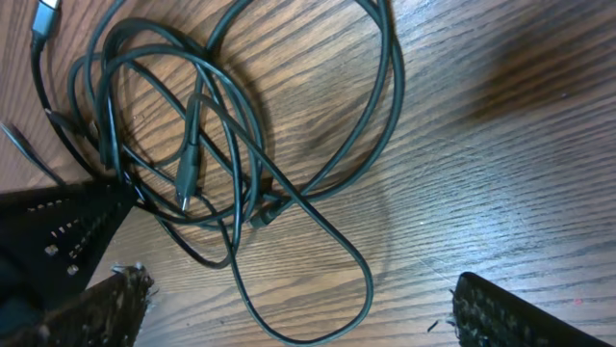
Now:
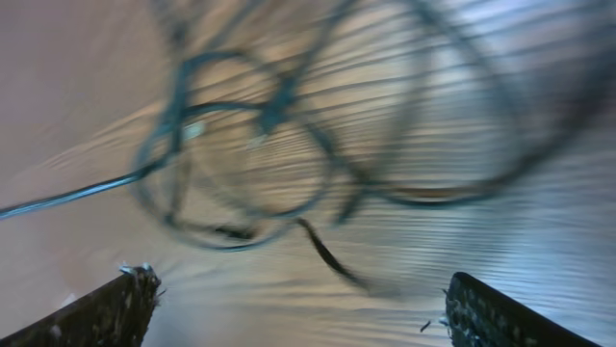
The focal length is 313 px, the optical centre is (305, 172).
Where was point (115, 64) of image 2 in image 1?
[20, 118]
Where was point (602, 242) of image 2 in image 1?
[434, 191]
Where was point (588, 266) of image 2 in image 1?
[433, 214]
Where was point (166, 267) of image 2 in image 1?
hidden
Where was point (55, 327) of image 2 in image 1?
on the gripper
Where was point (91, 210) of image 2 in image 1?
hidden
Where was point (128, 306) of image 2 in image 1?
on the gripper
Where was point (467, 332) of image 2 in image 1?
on the gripper
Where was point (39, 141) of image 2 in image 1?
out of view
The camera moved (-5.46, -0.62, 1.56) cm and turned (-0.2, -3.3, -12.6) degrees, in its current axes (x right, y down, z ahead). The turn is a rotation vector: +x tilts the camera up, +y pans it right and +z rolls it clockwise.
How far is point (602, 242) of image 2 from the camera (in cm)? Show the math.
Same point in image 1: (434, 191)
Lens distortion: small
Corrected for the turn = (434, 191) rotated by (0.2, 3.3, 12.6) degrees = (448, 221)
Parallax in x = 448 − 602 = -154 px
Pixels from centre = 448 − 305 = 143 px
Depth = (focal length × move right − pixels from centre × move ahead) / parallax = (313 × (-5.46) − 143 × 1.56) / (-154) = (-1708.98 − 223.08) / (-154) = -1932.06 / (-154) = 12.5 cm
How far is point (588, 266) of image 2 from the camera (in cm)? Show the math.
Same point in image 1: (433, 214)
Lens distortion: small
Corrected for the turn = (433, 214) rotated by (0.2, 3.3, 12.6) degrees = (442, 243)
Parallax in x = 442 − 588 = -146 px
Pixels from centre = 442 − 305 = 137 px
Depth = (focal length × move right − pixels from centre × move ahead) / parallax = (313 × (-5.46) − 137 × 1.56) / (-146) = (-1708.98 − 213.72) / (-146) = -1922.7 / (-146) = 13.2 cm
